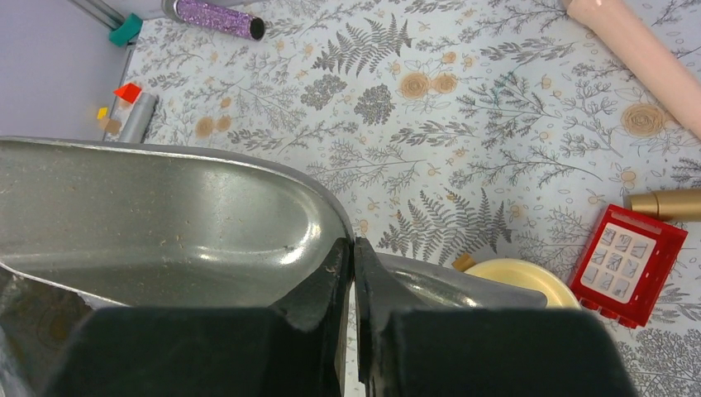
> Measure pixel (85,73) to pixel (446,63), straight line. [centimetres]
72.7
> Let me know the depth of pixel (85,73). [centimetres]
72.9
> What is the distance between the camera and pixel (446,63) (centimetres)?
47.9
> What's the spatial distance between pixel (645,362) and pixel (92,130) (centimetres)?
97.5
